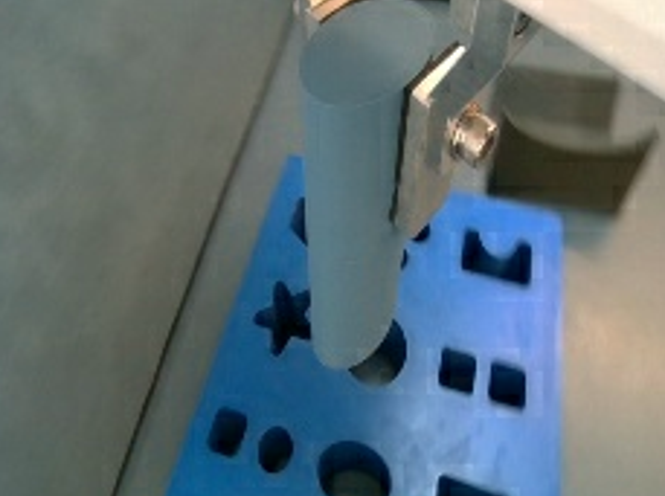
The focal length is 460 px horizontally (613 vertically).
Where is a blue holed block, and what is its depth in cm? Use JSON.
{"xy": [419, 480], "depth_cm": 27.3}
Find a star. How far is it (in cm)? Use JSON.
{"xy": [286, 317], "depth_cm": 34.9}
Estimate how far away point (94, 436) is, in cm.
31.9
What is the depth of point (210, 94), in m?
0.450
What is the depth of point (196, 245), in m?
0.408
